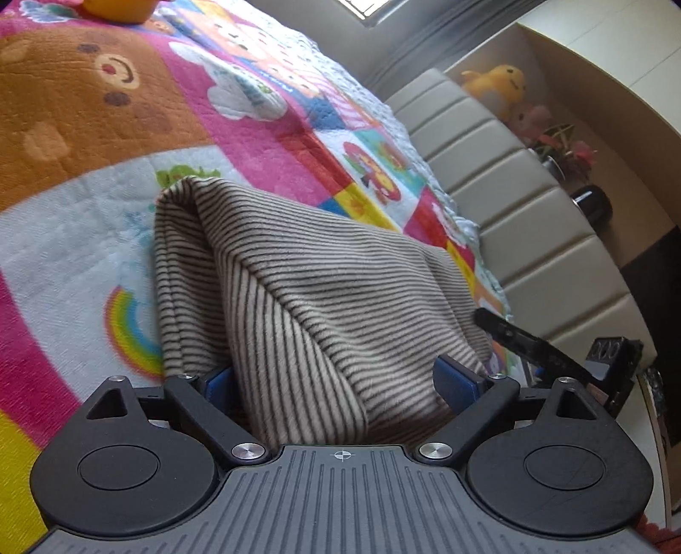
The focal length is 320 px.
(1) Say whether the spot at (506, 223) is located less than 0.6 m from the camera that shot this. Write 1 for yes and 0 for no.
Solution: 0
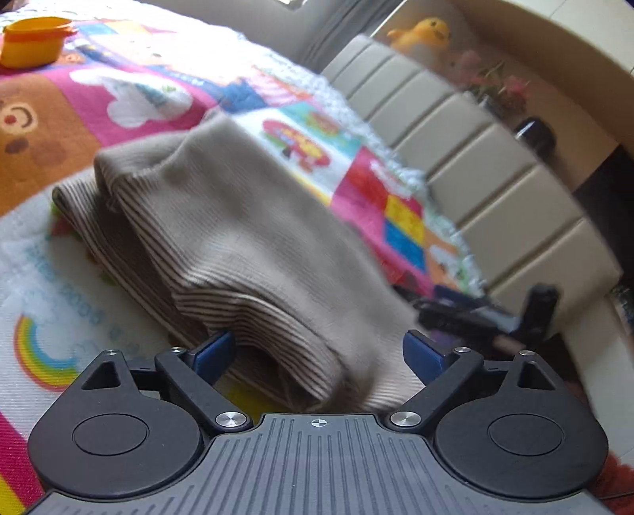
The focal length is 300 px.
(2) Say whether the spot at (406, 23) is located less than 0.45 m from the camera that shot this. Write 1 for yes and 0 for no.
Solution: 0
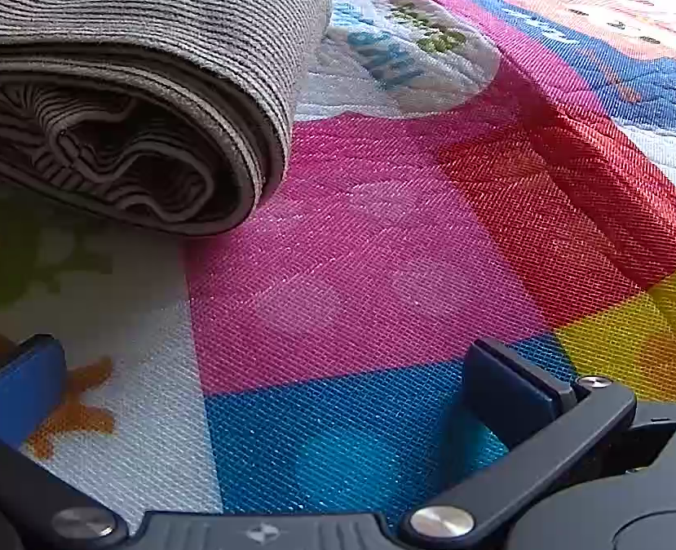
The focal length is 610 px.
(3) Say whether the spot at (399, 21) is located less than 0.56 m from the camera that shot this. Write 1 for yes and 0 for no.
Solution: 1
